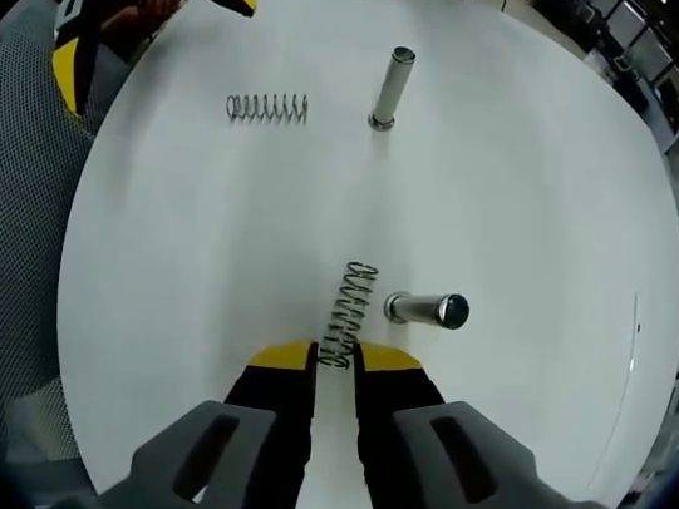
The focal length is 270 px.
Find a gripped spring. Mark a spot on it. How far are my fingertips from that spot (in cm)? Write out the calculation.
Where the fingertips would meet: pixel (337, 350), depth ~ 12.5 cm
Gripped spring: pixel (348, 315), depth ~ 12.8 cm
Ahead = object depth - fingertip depth = 12.8 - 12.5 = 0.3 cm
Right of the fingertips ~ 0.5 cm
Down from the fingertips ~ -1.8 cm
Total distance = sqrt(ahead**2 + right**2 + down**2) = sqrt(0.3**2 + 0.5**2 + (-1.8)**2) = 1.9 cm
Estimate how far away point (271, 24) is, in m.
0.189
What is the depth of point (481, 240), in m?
0.144
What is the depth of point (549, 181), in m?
0.162
